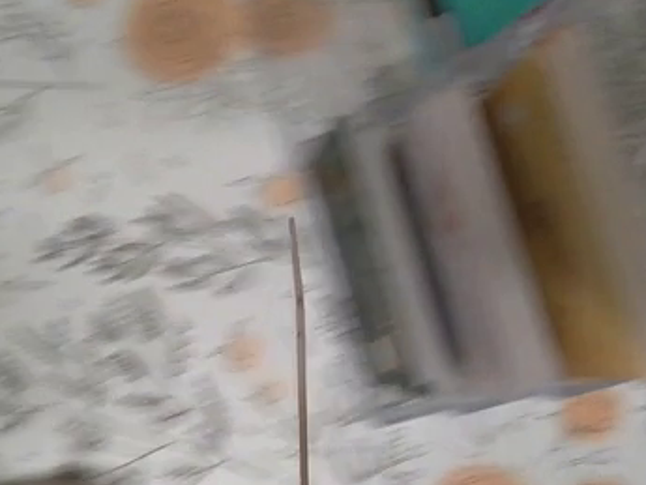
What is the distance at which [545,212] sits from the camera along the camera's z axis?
0.190 metres

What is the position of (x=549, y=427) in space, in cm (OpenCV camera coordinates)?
(8.2, 6.8, 26.6)

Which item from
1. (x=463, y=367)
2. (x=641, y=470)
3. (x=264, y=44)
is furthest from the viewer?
(x=264, y=44)

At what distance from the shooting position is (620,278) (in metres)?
0.173

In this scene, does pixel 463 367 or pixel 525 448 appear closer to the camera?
pixel 463 367

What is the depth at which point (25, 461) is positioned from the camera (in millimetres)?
271

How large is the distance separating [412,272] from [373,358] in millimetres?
64

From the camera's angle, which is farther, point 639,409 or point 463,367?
point 639,409

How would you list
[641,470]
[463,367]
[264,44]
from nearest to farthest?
1. [463,367]
2. [641,470]
3. [264,44]

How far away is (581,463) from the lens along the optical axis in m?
0.264

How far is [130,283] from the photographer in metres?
0.279

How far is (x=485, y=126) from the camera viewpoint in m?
0.202

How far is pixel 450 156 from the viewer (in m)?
0.203

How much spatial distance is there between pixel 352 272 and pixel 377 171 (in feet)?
0.203

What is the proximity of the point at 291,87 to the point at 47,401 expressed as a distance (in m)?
0.153

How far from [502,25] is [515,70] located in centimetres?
1.8

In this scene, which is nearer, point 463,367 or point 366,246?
point 463,367

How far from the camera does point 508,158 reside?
19.8 cm

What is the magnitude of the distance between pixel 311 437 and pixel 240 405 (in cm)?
2.9

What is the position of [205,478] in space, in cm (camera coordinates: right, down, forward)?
(-4.4, 8.8, 26.8)

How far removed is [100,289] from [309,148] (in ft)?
0.318

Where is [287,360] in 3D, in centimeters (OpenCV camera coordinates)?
(-1.3, 4.4, 27.3)

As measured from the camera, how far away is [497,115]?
0.199m
